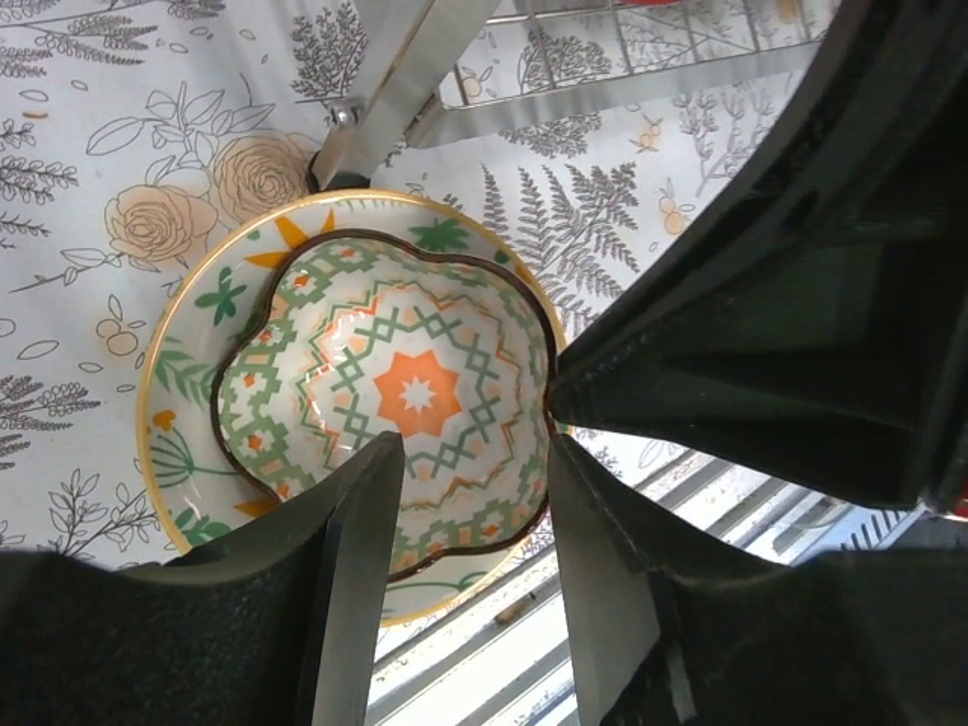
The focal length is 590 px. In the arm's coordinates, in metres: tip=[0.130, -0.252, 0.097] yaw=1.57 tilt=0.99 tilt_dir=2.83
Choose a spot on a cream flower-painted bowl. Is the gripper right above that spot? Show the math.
Cream flower-painted bowl: at (200, 495)
Spot straight below the gripper: (407, 434)
Offset right in the picture ≈ -0.062 m
Offset up in the picture ≈ -0.014 m
Picture right, in the arm's axes = (cos(yaw), sin(yaw)) = (cos(1.57), sin(1.57)) = (0.001, 1.000)
Picture up, in the arm's axes = (-sin(yaw), cos(yaw)) = (-1.000, 0.001)
Move = offset right × picture right + offset up × picture up = -0.062 × (0.001, 1.000) + (-0.014) × (-1.000, 0.001) = (0.014, -0.062) m
Target = tip + move = (0.130, -0.252) + (0.014, -0.062) = (0.144, -0.314) m
Length of the move = √(0.014² + (-0.062)²) = 0.064 m
Lined up (within 0.02 m)? 0.064 ≥ 0.02, so no
